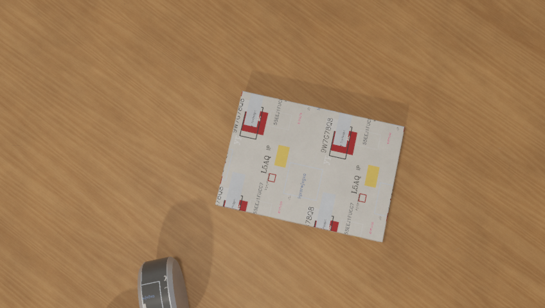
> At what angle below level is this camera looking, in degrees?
Approximately 82°
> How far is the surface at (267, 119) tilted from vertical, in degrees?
Approximately 90°
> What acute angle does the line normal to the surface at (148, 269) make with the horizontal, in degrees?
Approximately 34°
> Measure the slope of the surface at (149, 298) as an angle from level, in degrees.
Approximately 11°
